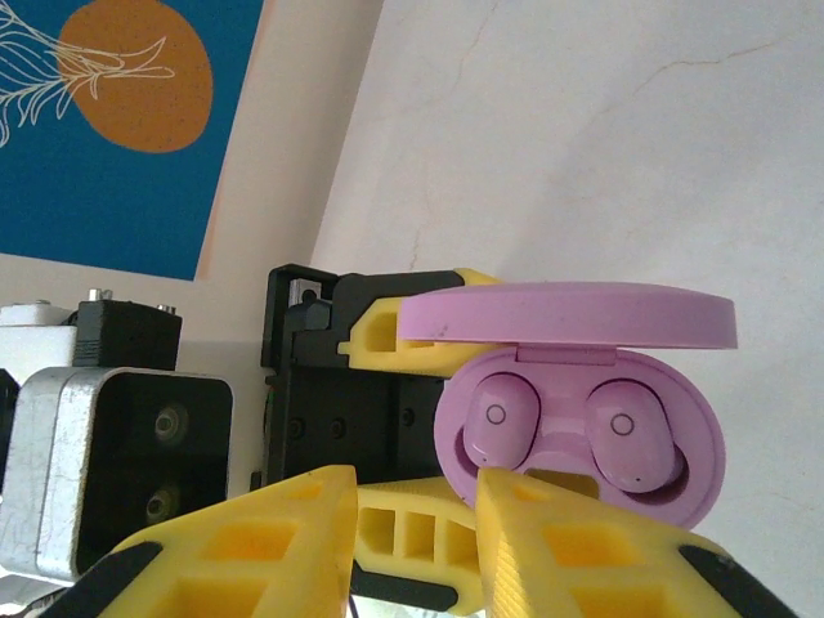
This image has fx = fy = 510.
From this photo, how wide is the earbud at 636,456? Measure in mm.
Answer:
15 millimeters.
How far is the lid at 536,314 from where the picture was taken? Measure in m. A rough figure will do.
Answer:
0.08 meters.
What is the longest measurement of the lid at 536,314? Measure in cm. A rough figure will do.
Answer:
5 centimeters.
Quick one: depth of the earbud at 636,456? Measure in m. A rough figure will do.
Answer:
0.09 meters.
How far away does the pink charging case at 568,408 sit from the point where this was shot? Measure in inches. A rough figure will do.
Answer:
4 inches.
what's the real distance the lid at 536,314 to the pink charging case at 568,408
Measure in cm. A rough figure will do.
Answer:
4 centimeters.
